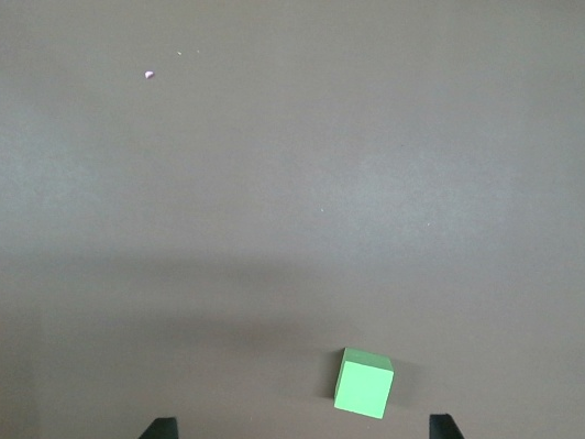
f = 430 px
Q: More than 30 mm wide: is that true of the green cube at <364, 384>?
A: yes
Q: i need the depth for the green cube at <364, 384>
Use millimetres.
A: about 506 mm
